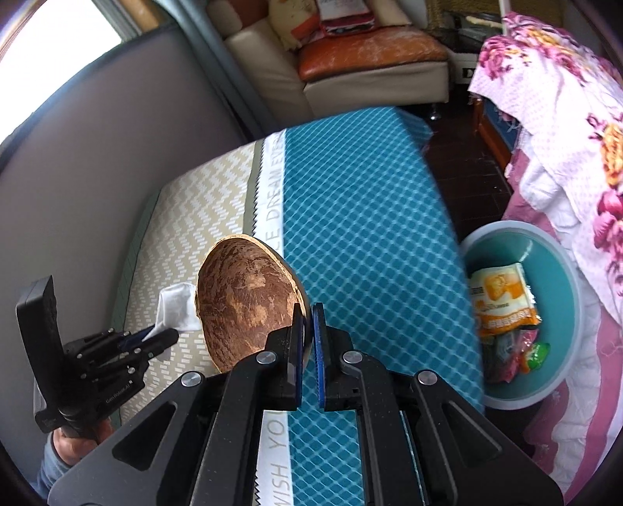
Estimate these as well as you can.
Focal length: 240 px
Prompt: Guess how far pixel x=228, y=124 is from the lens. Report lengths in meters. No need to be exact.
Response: 0.97 metres.

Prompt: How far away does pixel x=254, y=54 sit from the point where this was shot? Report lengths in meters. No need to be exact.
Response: 0.67 metres.

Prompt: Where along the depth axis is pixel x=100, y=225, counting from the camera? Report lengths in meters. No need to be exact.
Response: 0.40 metres.

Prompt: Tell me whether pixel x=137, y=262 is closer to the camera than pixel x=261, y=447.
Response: No.

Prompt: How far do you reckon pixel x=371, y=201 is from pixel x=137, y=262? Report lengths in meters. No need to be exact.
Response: 0.45 metres.

